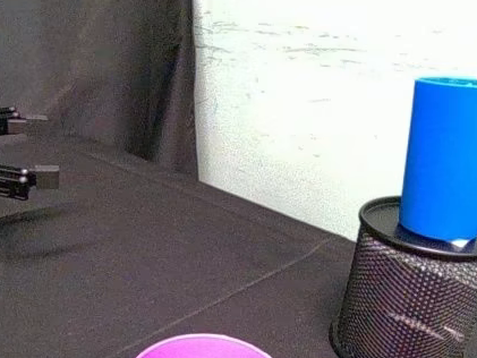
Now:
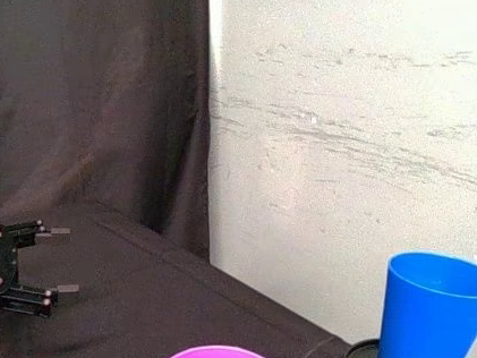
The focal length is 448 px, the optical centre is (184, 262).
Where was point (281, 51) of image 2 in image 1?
out of view
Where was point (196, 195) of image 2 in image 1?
[183, 130]
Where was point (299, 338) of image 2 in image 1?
[301, 238]
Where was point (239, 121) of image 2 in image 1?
[226, 48]
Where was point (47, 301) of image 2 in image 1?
[23, 179]
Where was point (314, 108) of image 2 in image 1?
[305, 21]
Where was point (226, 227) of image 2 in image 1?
[214, 165]
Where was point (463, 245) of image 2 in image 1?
hidden
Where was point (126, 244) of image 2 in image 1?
[110, 167]
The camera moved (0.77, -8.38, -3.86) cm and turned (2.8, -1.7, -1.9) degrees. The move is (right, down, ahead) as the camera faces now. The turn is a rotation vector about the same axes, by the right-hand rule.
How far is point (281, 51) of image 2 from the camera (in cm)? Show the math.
Match in image 1: out of view, so can't triangulate
Depth: about 80.9 cm
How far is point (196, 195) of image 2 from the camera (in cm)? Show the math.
Match in image 1: (183, 130)
Lens distortion: small
Corrected for the turn = (183, 130) rotated by (-2.8, 1.7, 1.9) degrees = (200, 154)
Parallax in y = 154 - 195 = -41 px
Pixels from centre = 154 - 262 = -108 px
Depth = (focal length * move down - pixels from centre * move ahead) / parallax = (448 * (-8.38) - (-108) * (-3.86)) / (-41) = (-3754.24 - 416.88) / (-41) = -4171.12 / (-41) = 101.7 cm
